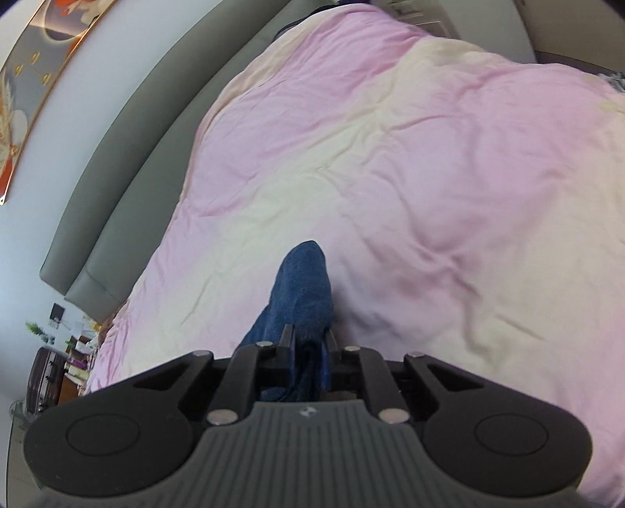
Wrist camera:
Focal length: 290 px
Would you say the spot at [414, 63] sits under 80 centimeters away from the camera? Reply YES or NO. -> YES
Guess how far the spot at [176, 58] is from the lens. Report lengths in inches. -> 33.2 inches
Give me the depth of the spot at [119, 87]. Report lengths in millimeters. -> 877 millimeters
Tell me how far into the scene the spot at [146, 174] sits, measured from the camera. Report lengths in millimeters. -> 998 millimeters
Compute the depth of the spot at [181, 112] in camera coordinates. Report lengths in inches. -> 37.5 inches
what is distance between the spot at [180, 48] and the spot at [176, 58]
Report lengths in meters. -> 0.047 meters
